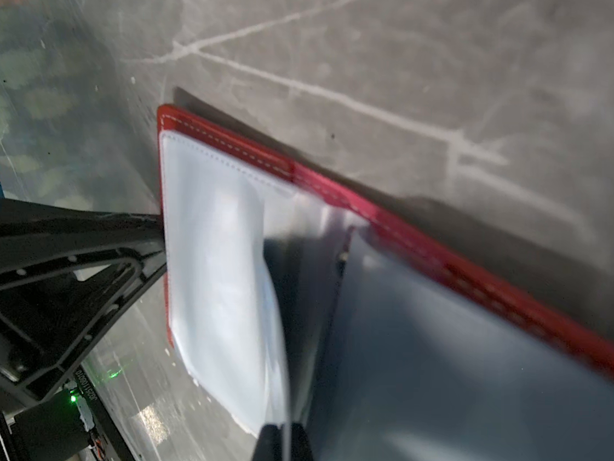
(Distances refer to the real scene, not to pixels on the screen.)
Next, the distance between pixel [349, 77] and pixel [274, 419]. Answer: Approximately 9.0 cm
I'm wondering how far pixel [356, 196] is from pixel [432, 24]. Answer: Approximately 3.2 cm
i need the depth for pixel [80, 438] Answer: Approximately 37.5 cm
